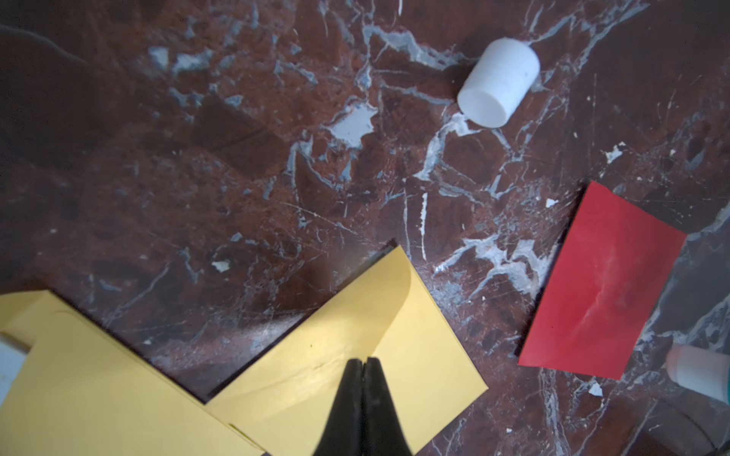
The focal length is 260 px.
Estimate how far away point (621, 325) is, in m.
0.180
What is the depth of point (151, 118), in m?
0.091
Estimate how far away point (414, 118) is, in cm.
11.6
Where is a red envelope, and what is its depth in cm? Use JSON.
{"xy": [622, 247], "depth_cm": 16.1}
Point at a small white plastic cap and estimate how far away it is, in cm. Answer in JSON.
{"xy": [505, 72], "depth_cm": 9.9}
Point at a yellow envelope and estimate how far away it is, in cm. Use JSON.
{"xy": [383, 320], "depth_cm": 13.1}
